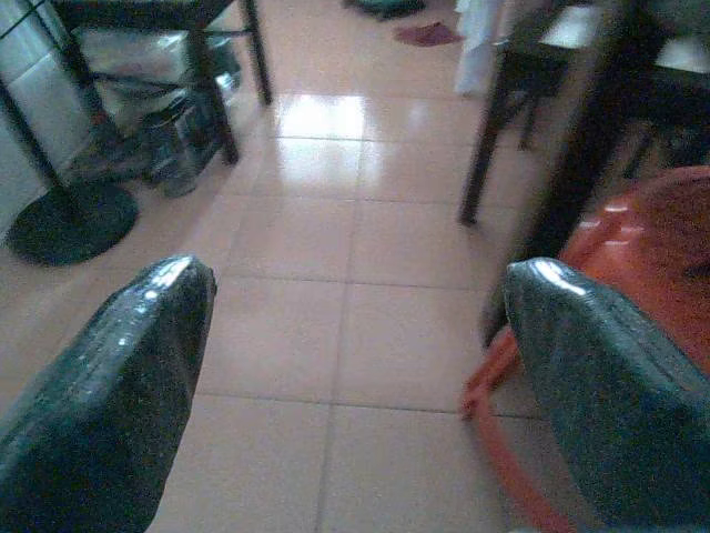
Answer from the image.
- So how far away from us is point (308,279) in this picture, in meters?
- Maybe 1.013m.
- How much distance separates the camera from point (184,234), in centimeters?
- Point (184,234) sits about 111.5cm away.
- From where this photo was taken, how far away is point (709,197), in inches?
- Maybe 17.1in.
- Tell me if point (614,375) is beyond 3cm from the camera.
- yes
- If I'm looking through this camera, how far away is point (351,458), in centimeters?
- Maybe 77.7cm.
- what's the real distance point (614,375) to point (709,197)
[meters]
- roughly 0.485m
